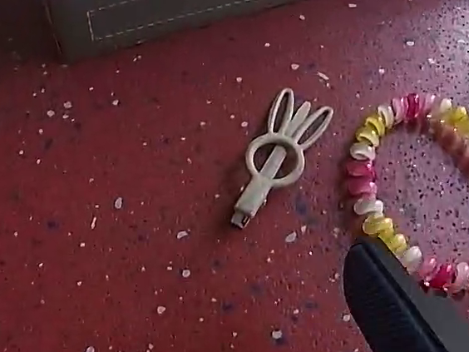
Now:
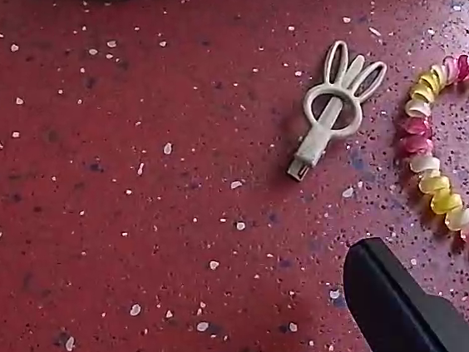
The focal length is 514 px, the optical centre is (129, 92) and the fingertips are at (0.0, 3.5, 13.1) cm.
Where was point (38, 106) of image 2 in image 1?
[1, 166]
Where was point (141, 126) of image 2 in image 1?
[94, 182]
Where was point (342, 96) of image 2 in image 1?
[285, 145]
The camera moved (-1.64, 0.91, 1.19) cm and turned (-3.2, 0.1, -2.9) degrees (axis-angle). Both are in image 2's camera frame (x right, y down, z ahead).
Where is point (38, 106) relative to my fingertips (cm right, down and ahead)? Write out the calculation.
In image 1: (1, 166)
Lens distortion: too large to triangulate
Estimated depth ≈ 15.8 cm
Right of the camera = (x - centre x) * depth / focal length = (38 - 129) * 15.8 / 514 = -2.8 cm
Down from the camera = (y - centre y) * depth / focal length = (106 - 92) * 15.8 / 514 = 0.4 cm
Offset = (right, down, depth) - fingertips = (-2.8, 0.4, 15.8) - (0.0, 3.5, 13.1) = (-2.8, -3.1, 2.7) cm
Is that point where the fingertips would close? no
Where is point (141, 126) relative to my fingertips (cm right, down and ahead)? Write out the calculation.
In image 1: (94, 182)
Lens distortion: small
Corrected for the turn = (94, 182) rotated by (3.2, -0.1, 2.9) degrees = (90, 151)
Disparity in x = 90 - 141 = -51 px
Pixels from centre = 90 - 129 = -39 px
Depth = (focal length * move right - pixels from centre * move ahead) / disparity = (514 * (-1.64) - (-39) * 1.19) / (-51) = (-842.96 - (-46.41)) / (-51) = -796.55 / (-51) = 15.6 cm
Right of the camera = (x - centre x) * depth / focal length = (141 - 129) * 15.6 / 514 = 0.4 cm
Down from the camera = (y - centre y) * depth / focal length = (126 - 92) * 15.6 / 514 = 1.0 cm
Offset = (right, down, depth) - fingertips = (0.4, 1.0, 15.6) - (0.0, 3.5, 13.1) = (0.4, -2.5, 2.5) cm
Is that point where the fingertips would close? no
